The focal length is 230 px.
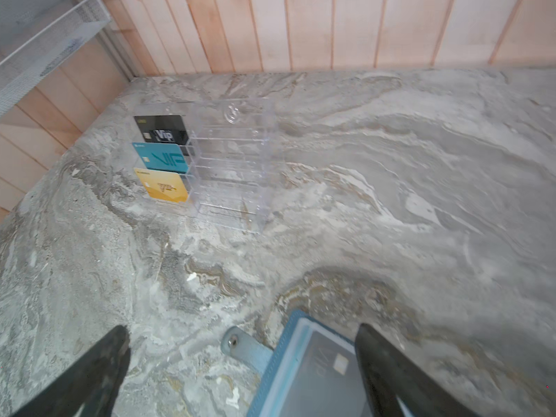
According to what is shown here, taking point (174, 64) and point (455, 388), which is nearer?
point (455, 388)

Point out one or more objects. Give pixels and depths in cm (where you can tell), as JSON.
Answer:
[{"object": "clear acrylic rack", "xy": [230, 162]}, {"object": "teal card", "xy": [163, 157], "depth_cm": 29.8}, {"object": "gold card", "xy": [163, 184], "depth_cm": 30.4}, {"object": "card holder", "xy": [299, 360], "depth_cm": 19.4}, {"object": "dark card", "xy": [327, 375], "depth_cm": 18.9}]

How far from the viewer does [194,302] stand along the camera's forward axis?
249 millimetres

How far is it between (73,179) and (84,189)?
60 millimetres

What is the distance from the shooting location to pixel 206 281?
0.259 m

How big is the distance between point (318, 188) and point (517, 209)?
17.3 centimetres

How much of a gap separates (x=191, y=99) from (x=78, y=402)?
19.79 inches

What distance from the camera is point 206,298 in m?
0.249

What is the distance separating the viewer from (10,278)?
31.4 centimetres

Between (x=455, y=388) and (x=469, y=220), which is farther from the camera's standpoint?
(x=469, y=220)

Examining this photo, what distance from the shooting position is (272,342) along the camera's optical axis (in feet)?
0.722

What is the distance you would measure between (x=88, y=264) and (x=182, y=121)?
9.44 inches

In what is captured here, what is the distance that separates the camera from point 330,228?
26.6 cm

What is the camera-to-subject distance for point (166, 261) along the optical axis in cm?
28.0

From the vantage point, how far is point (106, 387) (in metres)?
0.071

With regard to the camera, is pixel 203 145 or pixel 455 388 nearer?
pixel 455 388

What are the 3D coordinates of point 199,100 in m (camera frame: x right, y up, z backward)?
(-0.162, 0.207, -0.453)

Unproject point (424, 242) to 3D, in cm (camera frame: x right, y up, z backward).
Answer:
(13.3, -3.0, -24.5)
